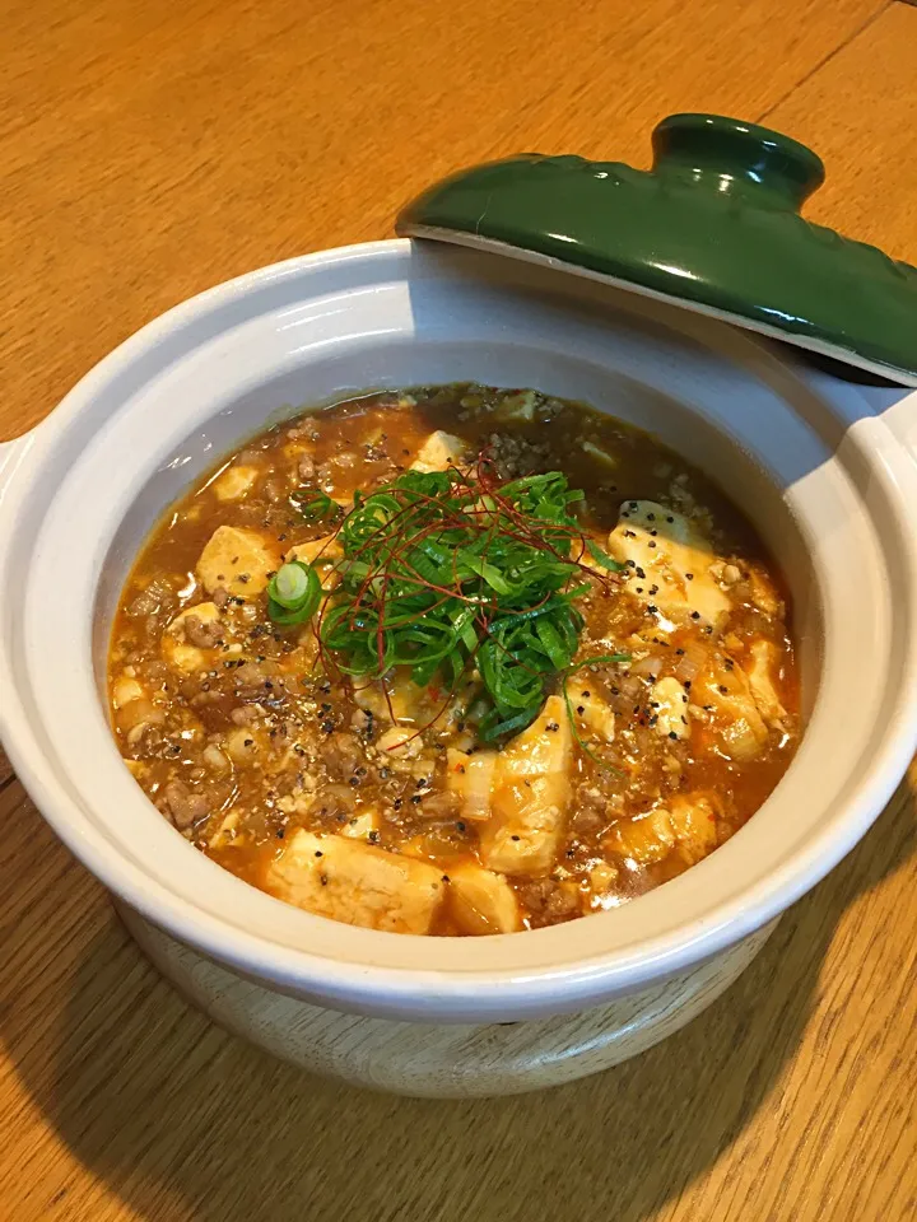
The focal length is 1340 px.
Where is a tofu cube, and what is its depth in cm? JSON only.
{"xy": [357, 884], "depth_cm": 25.4}
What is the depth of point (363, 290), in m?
0.31
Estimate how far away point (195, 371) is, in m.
0.30
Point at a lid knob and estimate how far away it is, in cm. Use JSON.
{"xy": [736, 159], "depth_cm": 28.1}
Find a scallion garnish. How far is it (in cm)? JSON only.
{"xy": [456, 586], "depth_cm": 28.5}
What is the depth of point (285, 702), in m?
0.28
